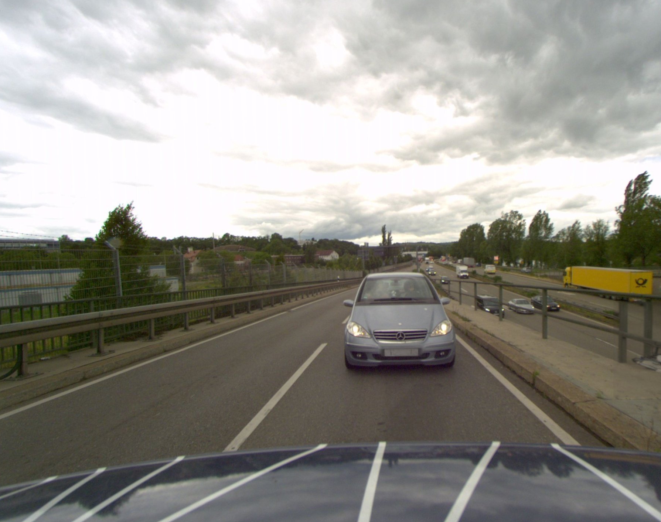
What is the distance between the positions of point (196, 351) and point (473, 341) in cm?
624

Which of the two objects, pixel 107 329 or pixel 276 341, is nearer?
pixel 107 329

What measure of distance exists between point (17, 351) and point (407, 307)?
5.68 m

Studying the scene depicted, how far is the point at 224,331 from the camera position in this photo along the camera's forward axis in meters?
10.2

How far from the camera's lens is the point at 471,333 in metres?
7.42

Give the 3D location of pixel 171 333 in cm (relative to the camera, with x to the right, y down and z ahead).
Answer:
(-421, 199, 989)

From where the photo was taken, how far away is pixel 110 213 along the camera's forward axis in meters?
12.1

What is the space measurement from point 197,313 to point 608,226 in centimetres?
9136

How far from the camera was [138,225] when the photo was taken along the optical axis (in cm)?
1243

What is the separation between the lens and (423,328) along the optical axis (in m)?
5.03

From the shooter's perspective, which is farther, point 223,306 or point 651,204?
point 651,204

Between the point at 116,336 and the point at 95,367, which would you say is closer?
the point at 95,367

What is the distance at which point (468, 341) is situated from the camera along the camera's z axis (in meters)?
7.23

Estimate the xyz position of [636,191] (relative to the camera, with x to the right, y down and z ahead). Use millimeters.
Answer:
(60312, -13803, 58064)

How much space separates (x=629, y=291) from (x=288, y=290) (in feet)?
136

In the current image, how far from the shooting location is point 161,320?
838 centimetres

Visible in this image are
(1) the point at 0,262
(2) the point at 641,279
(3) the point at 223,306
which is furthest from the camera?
(2) the point at 641,279

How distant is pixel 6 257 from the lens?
6606 millimetres

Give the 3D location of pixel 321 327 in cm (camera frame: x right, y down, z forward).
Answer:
(-21, 215, 1091)

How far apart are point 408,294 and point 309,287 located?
51.7ft

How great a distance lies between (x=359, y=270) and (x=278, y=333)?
1892 inches

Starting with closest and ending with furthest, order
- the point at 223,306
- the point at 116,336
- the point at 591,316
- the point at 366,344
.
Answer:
the point at 366,344 < the point at 116,336 < the point at 223,306 < the point at 591,316

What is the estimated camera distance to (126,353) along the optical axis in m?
7.69
